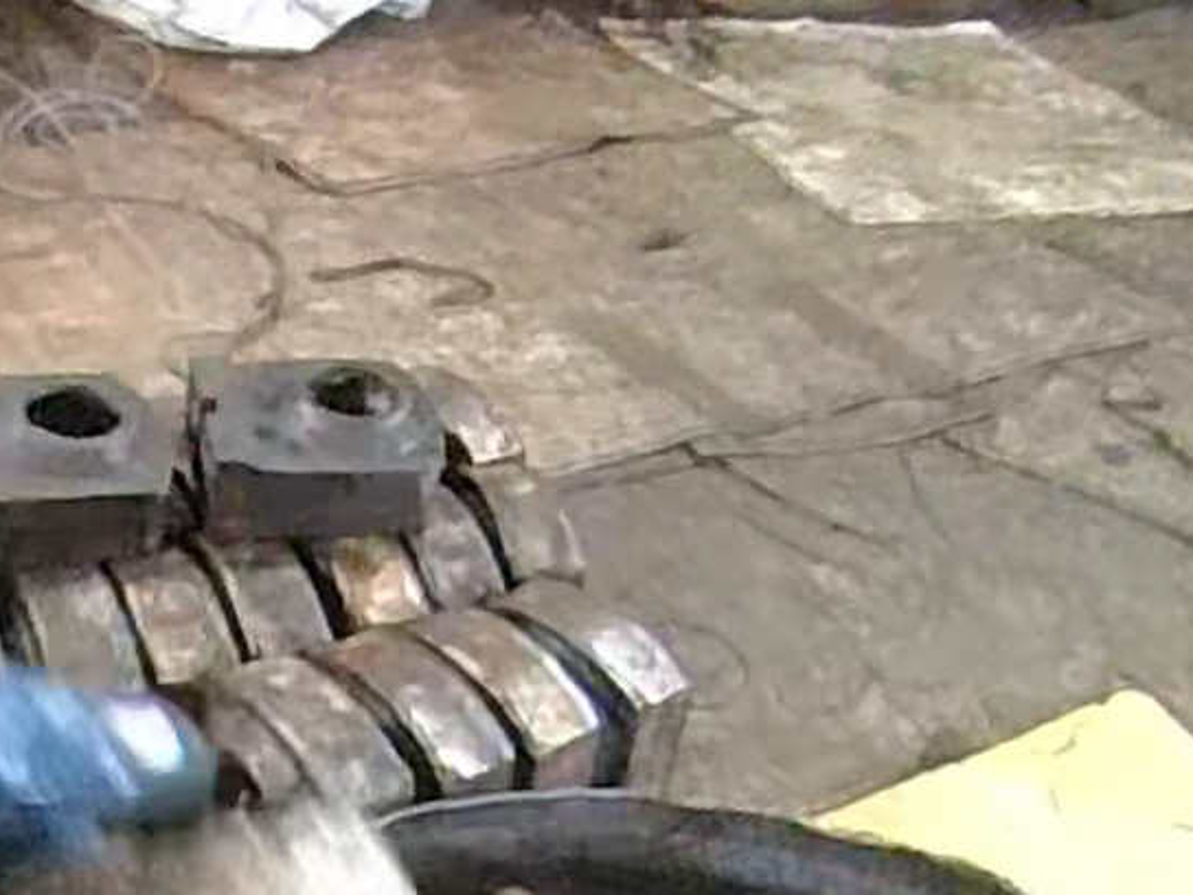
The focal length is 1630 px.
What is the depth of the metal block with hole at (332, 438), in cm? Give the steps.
Edge pixels: (194, 449), (445, 449)
Physical size ≈ 20.0 cm
Apparent size = 445 − 194 = 251 px
Depth = focal length × physical size ÷ apparent size = 1630 × 20.0 ÷ 251 = 129.9 cm
